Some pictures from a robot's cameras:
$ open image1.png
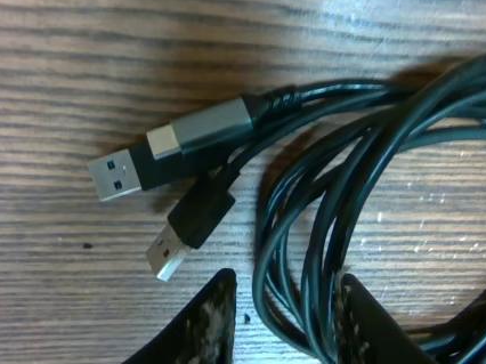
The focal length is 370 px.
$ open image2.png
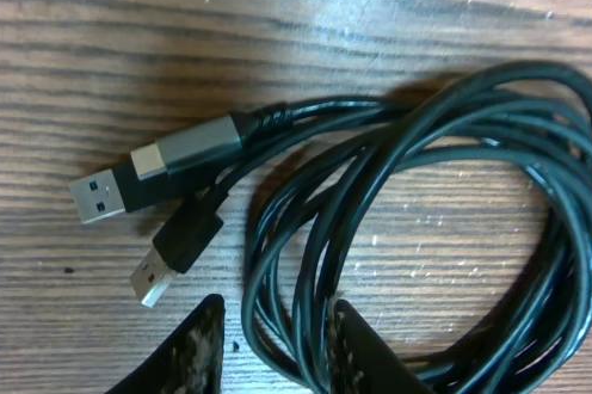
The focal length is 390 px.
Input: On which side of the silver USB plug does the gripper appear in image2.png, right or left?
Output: Right.
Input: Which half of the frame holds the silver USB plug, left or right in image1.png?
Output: Left.
